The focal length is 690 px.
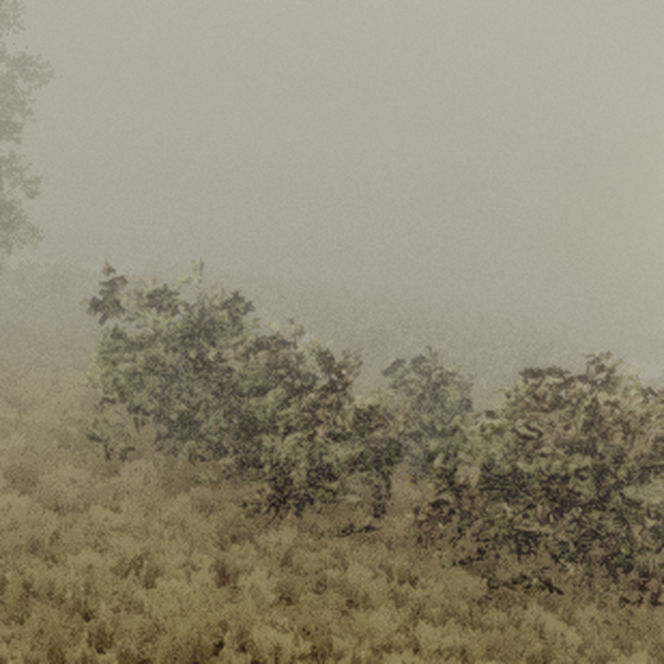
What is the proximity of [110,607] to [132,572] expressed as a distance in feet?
2.32

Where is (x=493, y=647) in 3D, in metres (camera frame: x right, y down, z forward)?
(1.91, 3.75, 7.63)

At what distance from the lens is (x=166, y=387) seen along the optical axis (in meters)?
12.7

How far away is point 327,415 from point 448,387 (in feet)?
13.1

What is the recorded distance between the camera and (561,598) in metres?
8.90

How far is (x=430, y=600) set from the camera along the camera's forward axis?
8624 millimetres

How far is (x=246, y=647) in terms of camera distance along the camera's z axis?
7462 mm

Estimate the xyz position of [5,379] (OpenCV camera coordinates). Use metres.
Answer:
(-7.45, 1.20, 16.32)

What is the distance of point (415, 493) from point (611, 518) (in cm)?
353

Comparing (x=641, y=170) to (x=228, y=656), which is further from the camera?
(x=641, y=170)

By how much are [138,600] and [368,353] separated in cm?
2115

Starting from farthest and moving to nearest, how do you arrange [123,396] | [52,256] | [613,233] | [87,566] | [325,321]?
1. [613,233]
2. [52,256]
3. [325,321]
4. [123,396]
5. [87,566]

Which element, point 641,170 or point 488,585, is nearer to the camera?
point 488,585

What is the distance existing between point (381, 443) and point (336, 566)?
14.7 ft

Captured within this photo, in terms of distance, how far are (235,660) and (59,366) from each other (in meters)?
13.4

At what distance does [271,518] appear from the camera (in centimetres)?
991

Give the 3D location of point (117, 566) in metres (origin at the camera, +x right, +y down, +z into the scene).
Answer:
(-2.74, 3.06, 8.76)

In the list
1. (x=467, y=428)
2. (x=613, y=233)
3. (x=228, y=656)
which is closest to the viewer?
(x=228, y=656)

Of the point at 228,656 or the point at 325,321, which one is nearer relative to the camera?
the point at 228,656

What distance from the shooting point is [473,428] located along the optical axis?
958 centimetres

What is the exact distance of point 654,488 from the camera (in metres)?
8.33
